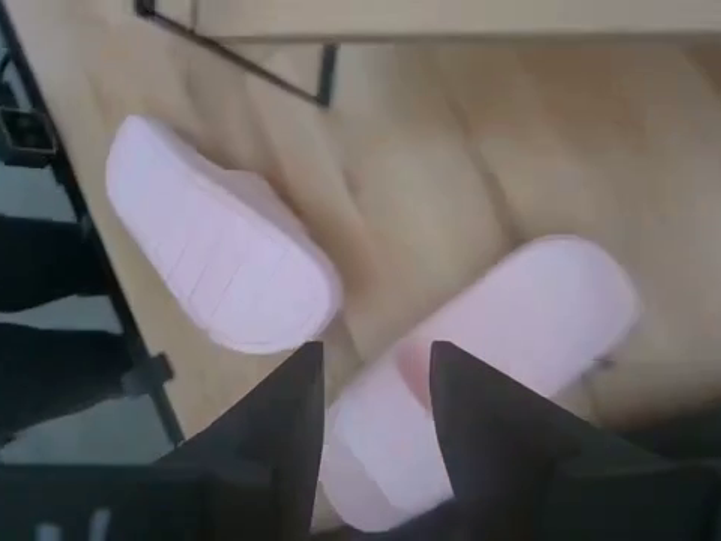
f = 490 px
<question>Is the distance from the camera to the surface at (511, 244) smaller than the distance from the camera to the surface at (134, 307)?</question>
<answer>Yes.</answer>
<question>The surface at (367, 299) is less than 60 cm from camera, true?</question>
<answer>Yes.</answer>
<question>Along the optical axis, what's the offset from the surface at (470, 472) to the surface at (440, 93)? Use cm.</question>
<answer>Approximately 24 cm.</answer>
<question>What's the camera's distance to the surface at (224, 379)? Use cm.</question>
<answer>Approximately 41 cm.</answer>
<question>Give the depth of the surface at (400, 275) relative to the camera. Use cm.</question>
<answer>Approximately 35 cm.</answer>
